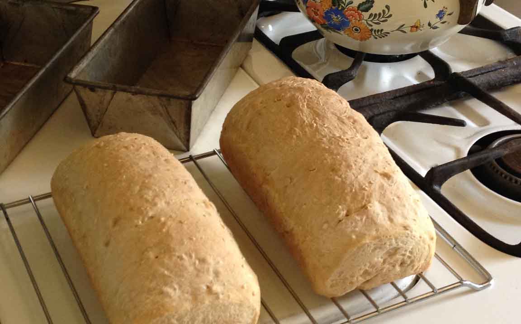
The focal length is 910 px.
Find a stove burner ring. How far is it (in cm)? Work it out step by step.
Position in the image: (377, 56)
Opposite edges: (336, 48), (417, 55)
Size in the image = √((417 - 336)² + (55 - 48)²) = 81 px
True size ≈ 9.8 cm
Distance from the camera = focal length · true size / size in the image = 910 · 9.8 / 81 = 110.1 cm
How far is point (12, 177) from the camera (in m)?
0.918
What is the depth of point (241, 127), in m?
0.883
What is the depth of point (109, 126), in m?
0.944
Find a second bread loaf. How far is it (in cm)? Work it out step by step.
Position in the image: (326, 185)
Opposite edges: (248, 95), (404, 276)
Size in the image = √((404 - 248)² + (276 - 95)²) = 239 px
True size ≈ 21.7 cm
Distance from the camera = focal length · true size / size in the image = 910 · 21.7 / 239 = 82.6 cm
